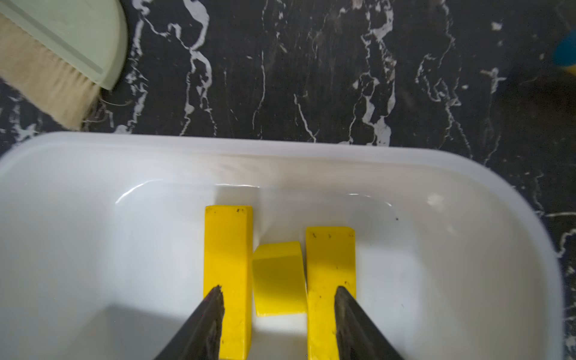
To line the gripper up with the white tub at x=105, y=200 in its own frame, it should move 108 mm to the left and 23 mm up.
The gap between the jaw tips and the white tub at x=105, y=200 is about 119 mm.
